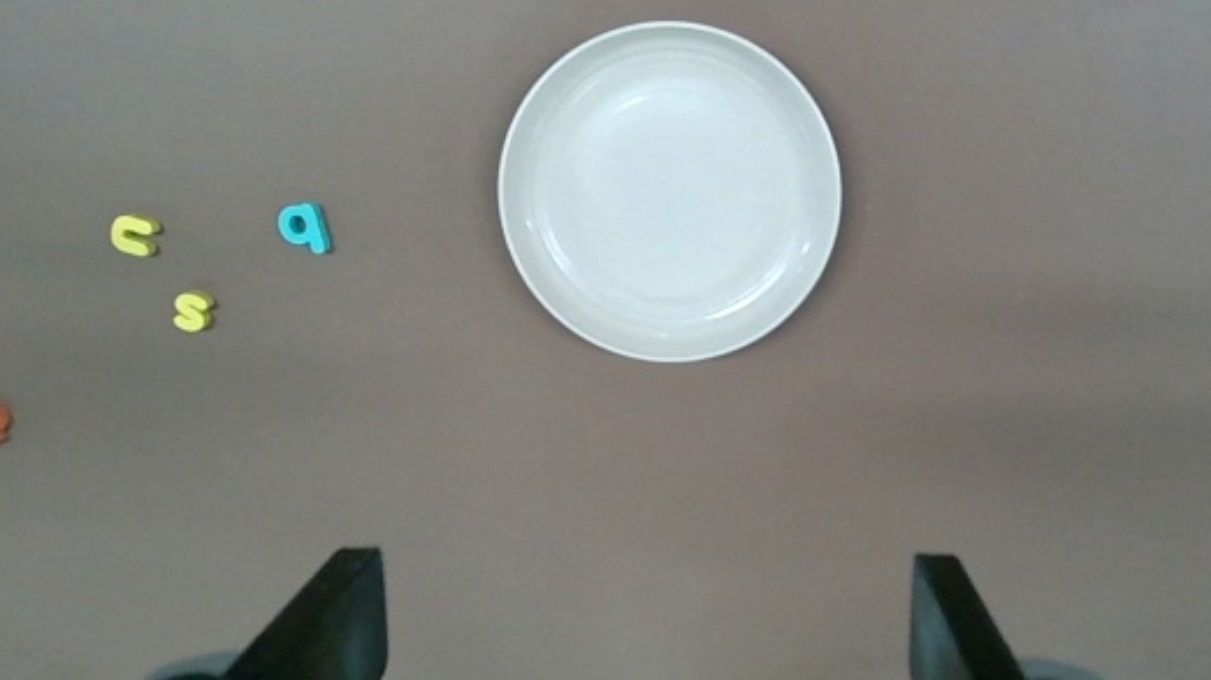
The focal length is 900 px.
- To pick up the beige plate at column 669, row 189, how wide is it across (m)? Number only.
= 0.202
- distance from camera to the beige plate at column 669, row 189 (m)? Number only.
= 0.540
